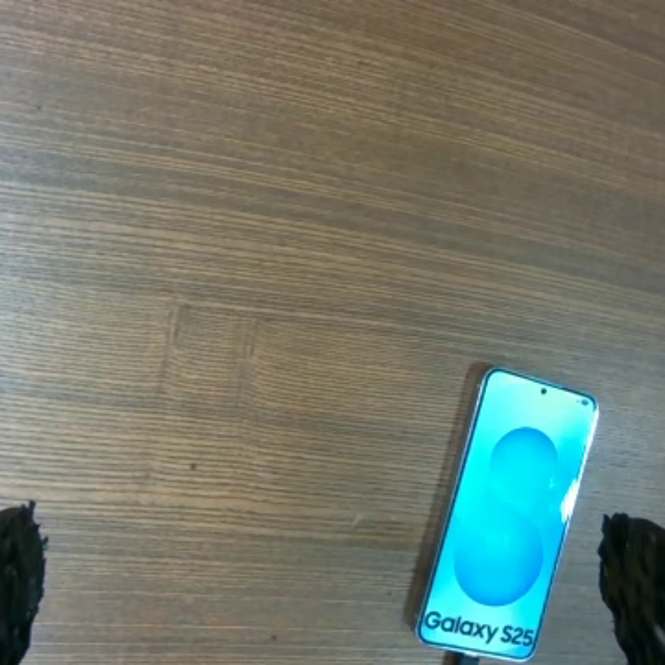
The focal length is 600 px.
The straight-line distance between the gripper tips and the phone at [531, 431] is 24.5 cm.
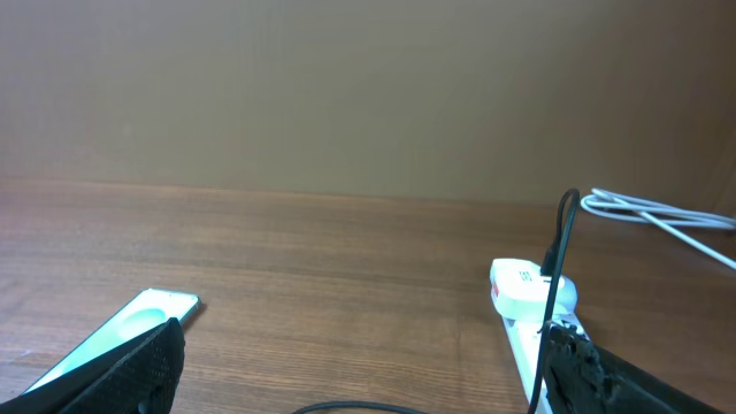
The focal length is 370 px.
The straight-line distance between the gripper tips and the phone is 35.0 cm.
